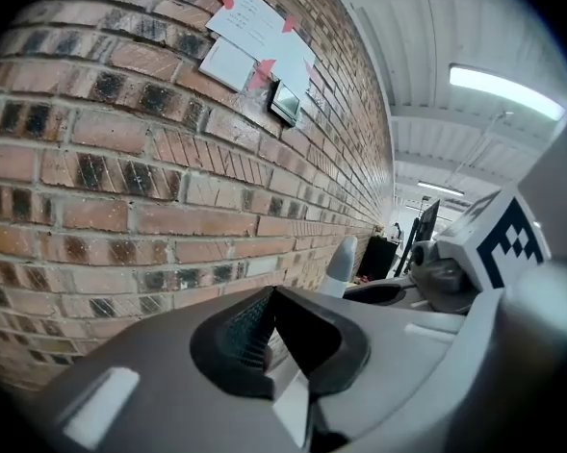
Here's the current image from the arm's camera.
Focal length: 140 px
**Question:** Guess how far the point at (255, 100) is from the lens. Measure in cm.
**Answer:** Roughly 23.6 cm from the viewpoint.

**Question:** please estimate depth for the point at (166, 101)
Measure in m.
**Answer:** About 0.134 m.

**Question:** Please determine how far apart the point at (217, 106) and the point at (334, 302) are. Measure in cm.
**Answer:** Roughly 31.5 cm in a straight line.

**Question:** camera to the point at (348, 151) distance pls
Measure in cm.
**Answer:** About 63.5 cm.

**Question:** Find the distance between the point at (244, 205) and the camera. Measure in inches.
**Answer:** Maybe 12.1 in.

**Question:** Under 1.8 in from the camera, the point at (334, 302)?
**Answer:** No

